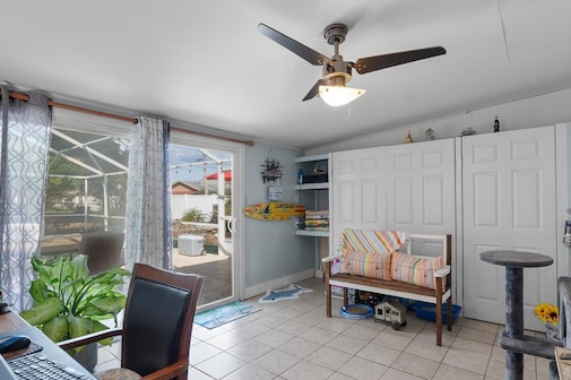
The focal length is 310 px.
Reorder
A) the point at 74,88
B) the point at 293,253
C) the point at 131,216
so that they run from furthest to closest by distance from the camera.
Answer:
the point at 293,253
the point at 131,216
the point at 74,88

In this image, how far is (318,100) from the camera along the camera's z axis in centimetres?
299

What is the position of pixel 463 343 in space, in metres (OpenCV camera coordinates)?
(1.59, 1.37, 2.57)

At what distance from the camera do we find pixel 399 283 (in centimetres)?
296

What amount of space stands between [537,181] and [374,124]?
6.01 ft

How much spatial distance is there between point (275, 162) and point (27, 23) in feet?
9.96

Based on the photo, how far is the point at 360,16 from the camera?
1746 mm

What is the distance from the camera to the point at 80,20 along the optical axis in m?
1.72

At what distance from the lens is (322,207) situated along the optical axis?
5.04 meters

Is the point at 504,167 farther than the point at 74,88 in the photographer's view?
Yes

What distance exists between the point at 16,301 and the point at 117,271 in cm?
76

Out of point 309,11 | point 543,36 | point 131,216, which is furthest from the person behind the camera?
point 131,216

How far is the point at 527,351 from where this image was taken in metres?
1.39

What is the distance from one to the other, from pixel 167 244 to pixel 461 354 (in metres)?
2.85

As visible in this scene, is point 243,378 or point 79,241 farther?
point 79,241

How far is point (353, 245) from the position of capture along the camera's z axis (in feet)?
11.4

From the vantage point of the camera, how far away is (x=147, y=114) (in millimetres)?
3173

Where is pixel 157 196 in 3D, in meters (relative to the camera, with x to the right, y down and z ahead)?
(-1.25, 0.07, 3.08)

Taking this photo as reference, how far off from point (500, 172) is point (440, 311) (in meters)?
1.56

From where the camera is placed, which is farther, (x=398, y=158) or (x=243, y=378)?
(x=398, y=158)

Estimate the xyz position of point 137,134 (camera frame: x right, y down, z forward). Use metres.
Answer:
(-1.40, -0.52, 3.04)

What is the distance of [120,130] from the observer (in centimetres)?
300

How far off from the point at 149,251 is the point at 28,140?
4.17ft
